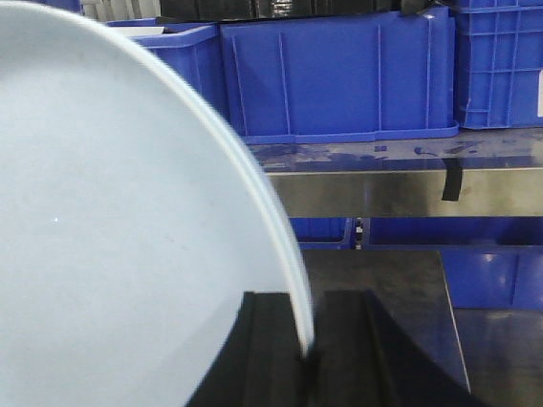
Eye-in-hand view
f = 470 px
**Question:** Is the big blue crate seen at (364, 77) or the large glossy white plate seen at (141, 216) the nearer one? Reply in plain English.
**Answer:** Looking at the big blue crate seen at (364, 77) and the large glossy white plate seen at (141, 216), the camera sits closer to the large glossy white plate.

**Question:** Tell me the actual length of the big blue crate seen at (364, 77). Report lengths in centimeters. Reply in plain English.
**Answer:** Measured end to end, the big blue crate seen at (364, 77) is approximately 32 centimeters.

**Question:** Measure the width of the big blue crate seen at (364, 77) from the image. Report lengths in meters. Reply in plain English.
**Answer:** Measured across, the big blue crate seen at (364, 77) comes to 0.17 meters.

